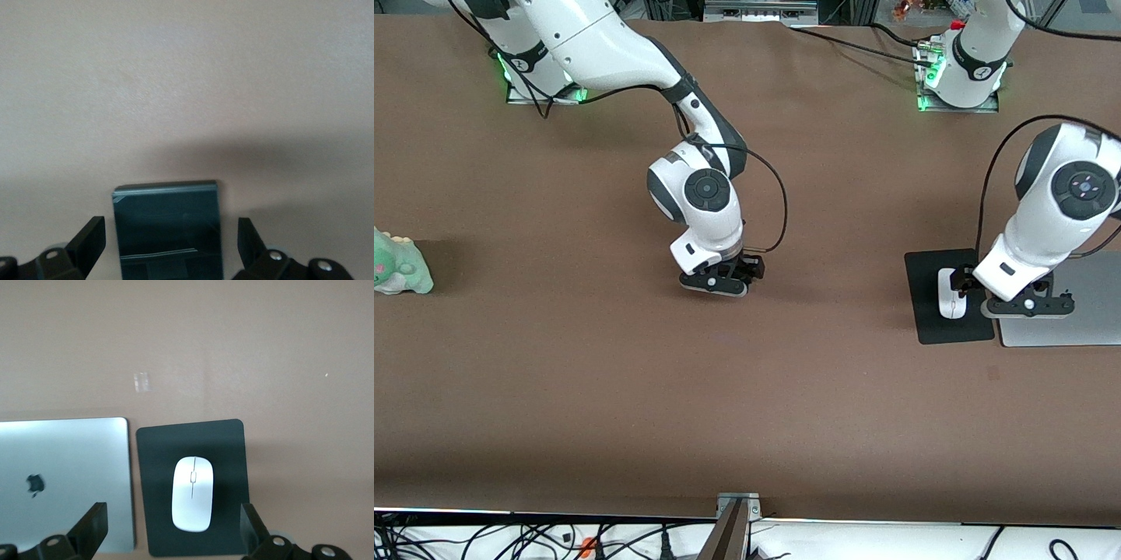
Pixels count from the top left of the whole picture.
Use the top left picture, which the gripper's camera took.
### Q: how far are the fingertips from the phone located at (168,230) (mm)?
11 mm

